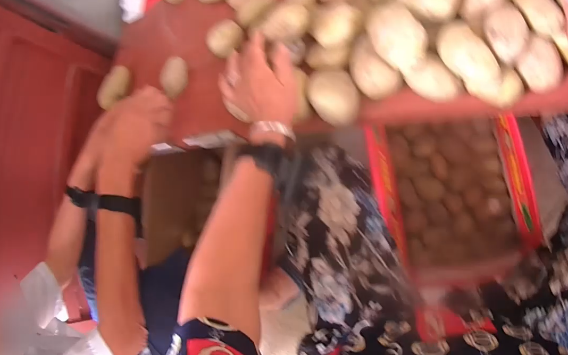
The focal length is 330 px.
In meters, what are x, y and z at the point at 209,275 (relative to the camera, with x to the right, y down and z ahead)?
(-0.073, 0.088, 0.290)

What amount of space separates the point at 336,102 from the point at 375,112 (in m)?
0.05

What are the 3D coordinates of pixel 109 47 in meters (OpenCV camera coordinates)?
(-0.514, -0.337, 0.774)

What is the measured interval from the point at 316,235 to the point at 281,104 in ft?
0.66

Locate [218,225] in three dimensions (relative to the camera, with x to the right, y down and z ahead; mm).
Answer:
(-66, 47, 319)

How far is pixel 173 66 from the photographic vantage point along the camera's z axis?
0.53 meters

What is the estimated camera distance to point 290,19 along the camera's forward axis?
0.39m

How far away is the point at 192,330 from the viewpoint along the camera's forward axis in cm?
25.0

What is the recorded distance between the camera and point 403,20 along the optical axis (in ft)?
0.99

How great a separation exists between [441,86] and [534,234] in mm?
321

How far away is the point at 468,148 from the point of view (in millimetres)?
648

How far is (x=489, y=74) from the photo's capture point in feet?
0.90

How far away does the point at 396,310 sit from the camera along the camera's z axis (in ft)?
1.42

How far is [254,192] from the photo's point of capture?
0.35m

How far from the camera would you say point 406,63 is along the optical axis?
31.5cm

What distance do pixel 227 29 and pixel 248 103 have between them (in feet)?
0.52
